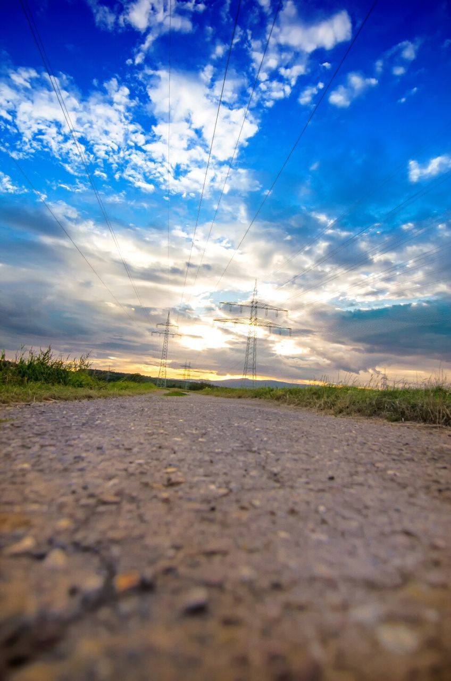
The pebble @ (397,638) is at a depth of 16 centimeters.
